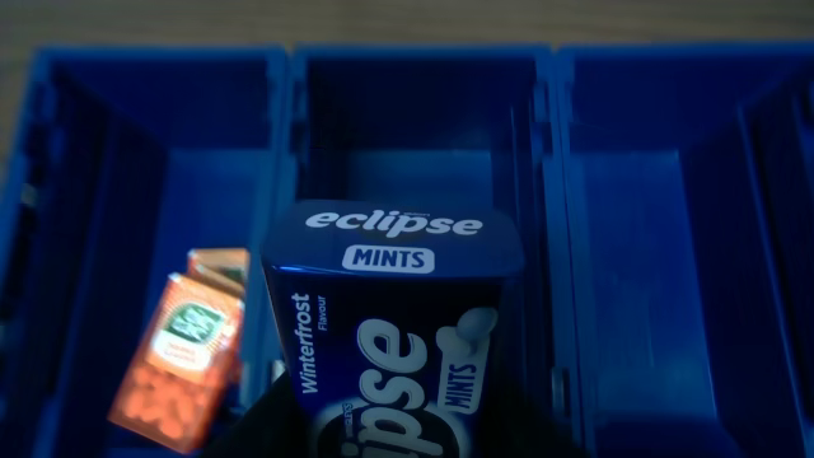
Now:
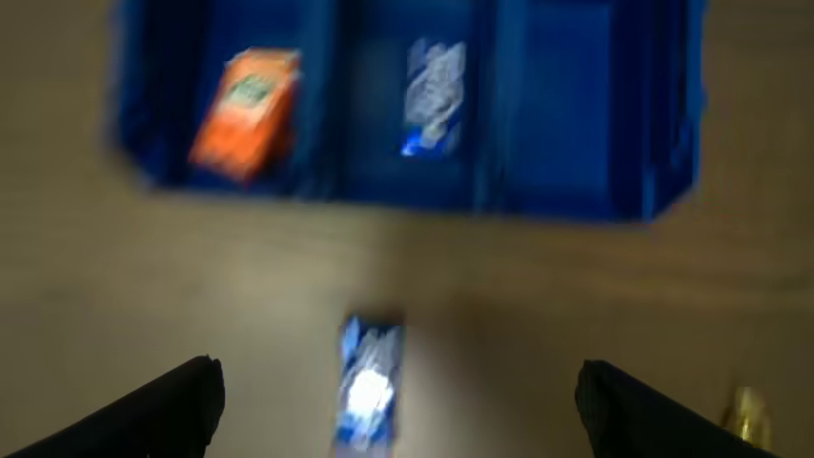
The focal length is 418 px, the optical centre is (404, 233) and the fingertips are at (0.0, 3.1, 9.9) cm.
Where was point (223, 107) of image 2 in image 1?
[155, 350]
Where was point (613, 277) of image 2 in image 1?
out of view
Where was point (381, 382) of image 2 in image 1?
out of view
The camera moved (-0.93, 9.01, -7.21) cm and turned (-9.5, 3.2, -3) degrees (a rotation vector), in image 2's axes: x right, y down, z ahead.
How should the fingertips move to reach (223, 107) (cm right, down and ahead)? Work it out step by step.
In image 1: (155, 350)
Lens distortion: small
Without the rotation = (155, 350) rotated by (9.5, -3.2, 3) degrees = (126, 267)
Shift in y = 267 - 107 = 160 px
Pixels from centre = 267 - 233 = 34 px
Depth = (focal length * move down - pixels from centre * move ahead) / shift = (418 * 9.01 - 34 * (-7.21)) / 160 = (3766.18 - (-245.14)) / 160 = 4011.32 / 160 = 25.1 cm
Right of the camera = (x - centre x) * depth / focal length = (223 - 404) * 25.1 / 418 = -10.9 cm
Down from the camera = (y - centre y) * depth / focal length = (107 - 233) * 25.1 / 418 = -7.6 cm
Offset = (right, down, depth) - fingertips = (-10.9, -7.6, 25.1) - (0.0, 3.1, 9.9) = (-10.9, -10.7, 15.2) cm
Would the fingertips close on that exact spot? no
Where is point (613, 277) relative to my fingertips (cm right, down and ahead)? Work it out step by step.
In image 1: out of view, so can't triangulate
Depth by eye ≈ 29.0 cm
Right of the camera = (x - centre x) * depth / focal length = (613 - 404) * 29.0 / 418 = 14.5 cm
Down from the camera = (y - centre y) * depth / focal length = (277 - 233) * 29.0 / 418 = 3.1 cm
Offset = (right, down, depth) - fingertips = (14.5, 3.1, 29.0) - (0.0, 3.1, 9.9) = (14.5, 0.0, 19.1) cm
Would the fingertips close on that exact spot? no
